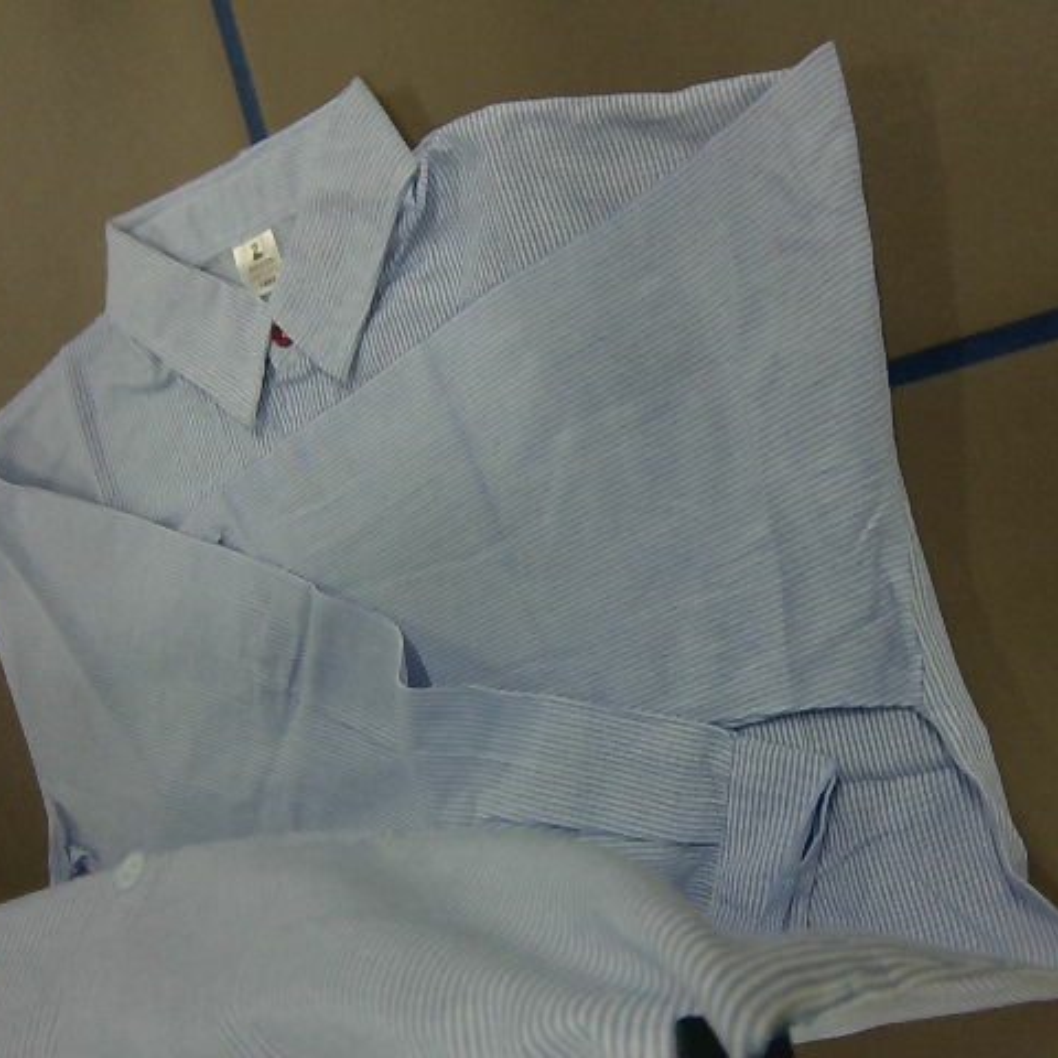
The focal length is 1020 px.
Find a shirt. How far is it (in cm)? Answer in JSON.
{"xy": [492, 527], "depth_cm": 42.3}
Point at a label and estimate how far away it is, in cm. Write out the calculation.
Position in the image: (256, 254)
Endpoints: (250, 238), (270, 290)
Apparent size = √((270 - 250)² + (290 - 238)²) = 56 px
Physical size ≈ 2.4 cm
Distance from the camera = focal length × physical size / apparent size = 1020 × 2.4 / 56 = 43.7 cm
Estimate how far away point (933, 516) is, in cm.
35.7
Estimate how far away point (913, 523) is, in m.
0.358
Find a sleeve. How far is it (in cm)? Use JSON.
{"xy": [203, 699], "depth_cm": 50.5}
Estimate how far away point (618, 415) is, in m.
0.395
